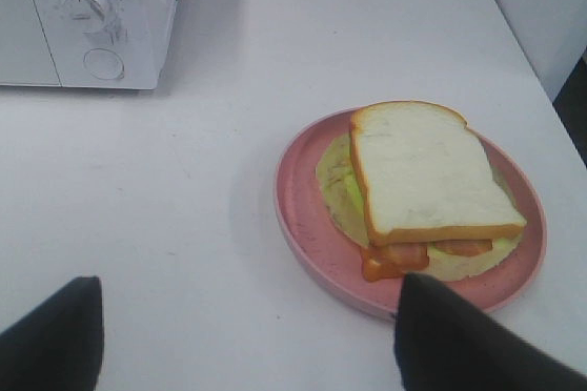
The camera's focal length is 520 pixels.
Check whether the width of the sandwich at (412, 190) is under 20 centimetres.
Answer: Yes.
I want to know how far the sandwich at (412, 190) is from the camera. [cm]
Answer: Roughly 39.2 centimetres.
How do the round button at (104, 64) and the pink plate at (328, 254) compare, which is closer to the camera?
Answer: The pink plate.
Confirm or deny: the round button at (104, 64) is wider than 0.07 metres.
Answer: No.
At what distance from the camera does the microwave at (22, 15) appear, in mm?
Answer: Roughly 457 millimetres.
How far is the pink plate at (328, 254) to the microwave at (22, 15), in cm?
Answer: Roughly 33.0 centimetres.
